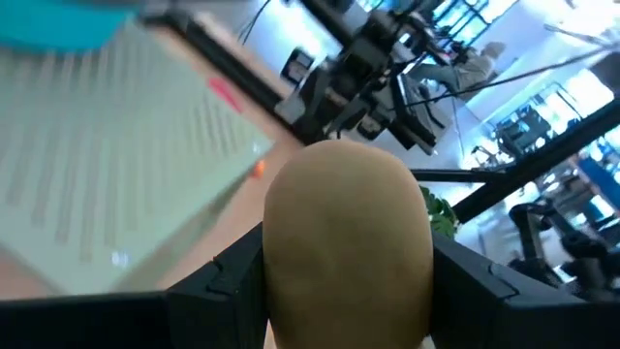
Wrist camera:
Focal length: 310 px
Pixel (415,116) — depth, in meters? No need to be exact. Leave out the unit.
1.00
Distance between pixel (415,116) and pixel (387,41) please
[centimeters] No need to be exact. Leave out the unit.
57
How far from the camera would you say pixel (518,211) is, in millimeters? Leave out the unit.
920
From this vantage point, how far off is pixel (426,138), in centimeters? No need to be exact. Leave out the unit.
101
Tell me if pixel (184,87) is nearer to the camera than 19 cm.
No.
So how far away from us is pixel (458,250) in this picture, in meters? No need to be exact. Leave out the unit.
0.08
